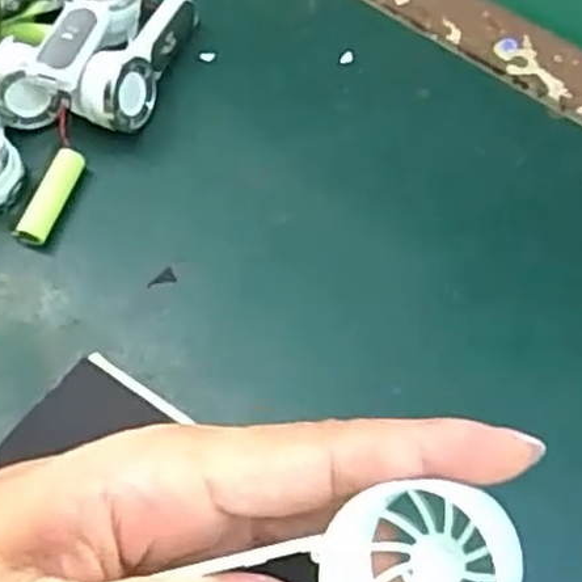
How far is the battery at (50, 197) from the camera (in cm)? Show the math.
Edges: (75, 150), (25, 244)
True size ≈ 5.3 cm
Size in pixels = √((75 − 25)² + (244 − 150)²) = 106 px
Focal length ≈ 880 px
Depth = focal length × true size ÷ size in pixels = 880 × 5.3 ÷ 106 = 44.0 cm
